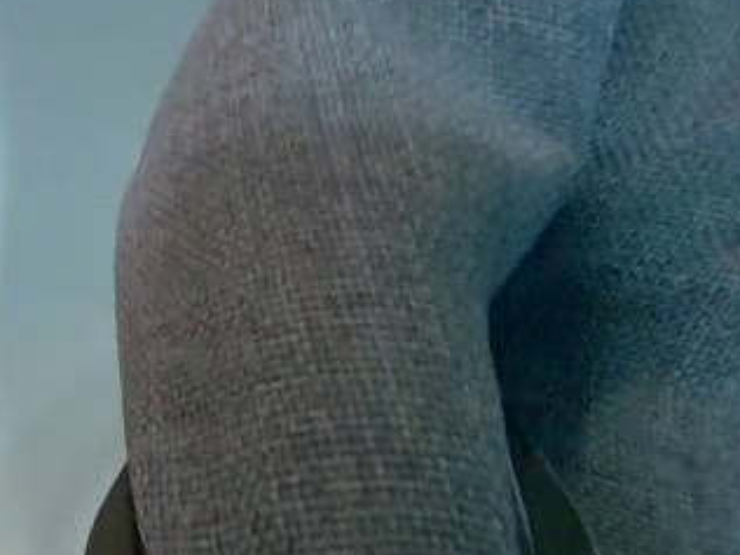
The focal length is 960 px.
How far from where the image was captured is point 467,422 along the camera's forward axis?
2.81 inches

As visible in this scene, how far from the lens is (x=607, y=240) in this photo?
0.106 m

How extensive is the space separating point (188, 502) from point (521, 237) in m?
0.041

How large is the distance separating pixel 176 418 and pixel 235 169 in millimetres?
22

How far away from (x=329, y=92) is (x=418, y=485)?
0.037 meters

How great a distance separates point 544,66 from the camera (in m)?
0.103

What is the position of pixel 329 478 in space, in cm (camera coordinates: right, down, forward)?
(-0.3, 1.4, 6.7)

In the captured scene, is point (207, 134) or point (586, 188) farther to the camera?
point (586, 188)

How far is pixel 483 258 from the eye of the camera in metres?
0.085

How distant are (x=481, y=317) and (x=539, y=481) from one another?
0.014 m

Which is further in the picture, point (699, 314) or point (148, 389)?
point (699, 314)

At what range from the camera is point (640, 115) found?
0.112 m

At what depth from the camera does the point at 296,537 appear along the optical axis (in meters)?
0.066

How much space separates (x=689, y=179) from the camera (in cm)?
10.9

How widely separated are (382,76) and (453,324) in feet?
0.090

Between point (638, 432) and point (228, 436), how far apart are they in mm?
48

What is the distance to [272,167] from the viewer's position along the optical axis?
0.080 metres

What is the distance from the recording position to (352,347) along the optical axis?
2.79 inches

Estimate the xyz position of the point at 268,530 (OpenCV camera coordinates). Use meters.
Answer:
(-0.007, 0.017, 0.067)

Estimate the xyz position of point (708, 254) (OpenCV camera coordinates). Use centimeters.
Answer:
(3.5, -0.3, 10.6)

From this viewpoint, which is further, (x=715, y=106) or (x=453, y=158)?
(x=715, y=106)
